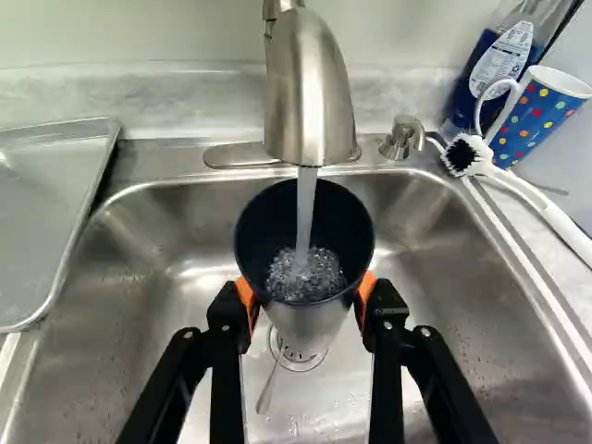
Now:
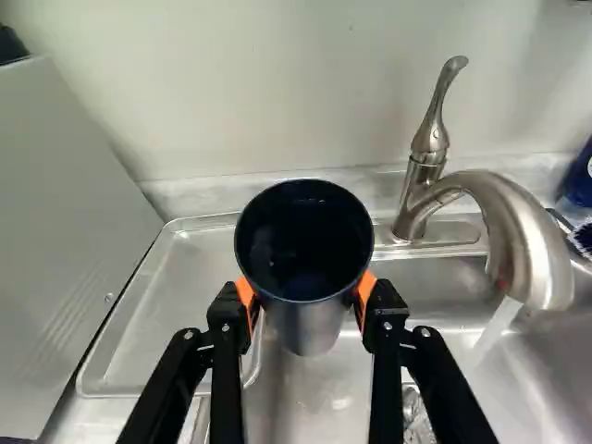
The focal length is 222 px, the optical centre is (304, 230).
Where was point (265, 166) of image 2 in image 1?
[93, 51]
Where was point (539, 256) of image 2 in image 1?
[310, 97]
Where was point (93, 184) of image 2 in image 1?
out of view
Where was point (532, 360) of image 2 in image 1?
[404, 275]
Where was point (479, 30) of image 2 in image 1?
out of view
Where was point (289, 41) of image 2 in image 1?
out of view
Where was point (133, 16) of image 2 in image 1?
out of view
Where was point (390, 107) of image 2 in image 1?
out of view
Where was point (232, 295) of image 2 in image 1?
on the gripper
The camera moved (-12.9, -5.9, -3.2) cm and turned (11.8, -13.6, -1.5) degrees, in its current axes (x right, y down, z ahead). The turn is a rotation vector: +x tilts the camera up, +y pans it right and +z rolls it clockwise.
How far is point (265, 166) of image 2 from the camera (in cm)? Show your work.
Match in image 1: (93, 51)
Lens distortion: too large to triangulate
Depth by eye ≈ 43.5 cm
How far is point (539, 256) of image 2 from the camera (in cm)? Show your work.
Match in image 1: (310, 97)
Lens distortion: too large to triangulate
Depth by eye ≈ 14.7 cm
